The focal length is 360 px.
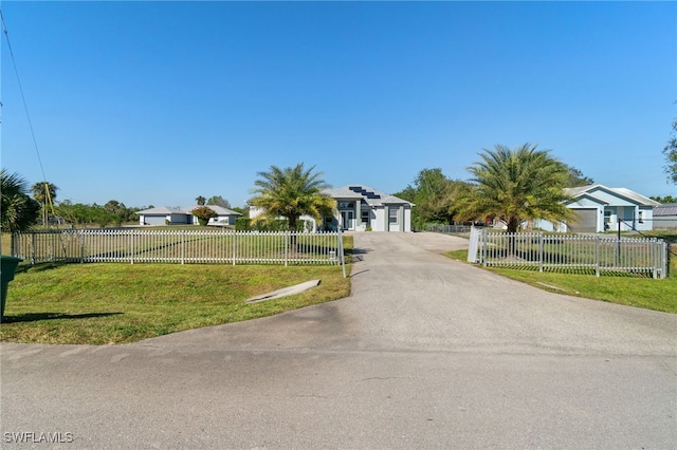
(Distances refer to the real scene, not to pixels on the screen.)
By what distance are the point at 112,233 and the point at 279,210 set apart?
6.52m

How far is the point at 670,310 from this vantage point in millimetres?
7863

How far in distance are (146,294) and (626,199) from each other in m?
43.2

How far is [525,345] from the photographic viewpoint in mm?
5238

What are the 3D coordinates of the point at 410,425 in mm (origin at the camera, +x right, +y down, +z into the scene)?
(622, 1719, 3061)

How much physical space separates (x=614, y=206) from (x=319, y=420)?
141 ft

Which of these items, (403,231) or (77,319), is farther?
(403,231)

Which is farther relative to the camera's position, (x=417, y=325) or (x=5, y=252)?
(x=5, y=252)

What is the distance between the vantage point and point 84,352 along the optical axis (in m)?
4.60

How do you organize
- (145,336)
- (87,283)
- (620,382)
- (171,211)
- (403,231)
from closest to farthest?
1. (620,382)
2. (145,336)
3. (87,283)
4. (403,231)
5. (171,211)

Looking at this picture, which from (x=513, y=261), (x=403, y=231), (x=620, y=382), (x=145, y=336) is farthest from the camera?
(x=403, y=231)

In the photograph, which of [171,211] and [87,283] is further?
[171,211]

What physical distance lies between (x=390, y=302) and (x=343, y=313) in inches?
50.6

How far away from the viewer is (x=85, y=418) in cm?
309

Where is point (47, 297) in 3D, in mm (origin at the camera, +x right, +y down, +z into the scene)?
(-8621, 2143, 10555)

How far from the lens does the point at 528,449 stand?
9.00 ft

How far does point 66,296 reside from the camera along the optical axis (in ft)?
35.0

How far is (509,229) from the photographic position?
15695 mm

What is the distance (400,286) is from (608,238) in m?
8.50

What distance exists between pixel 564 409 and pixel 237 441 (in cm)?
296

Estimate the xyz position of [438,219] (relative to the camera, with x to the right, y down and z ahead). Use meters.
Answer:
(12.91, -0.75, 46.09)

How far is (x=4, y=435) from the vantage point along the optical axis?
9.42 feet

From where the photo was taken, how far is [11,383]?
3711 mm
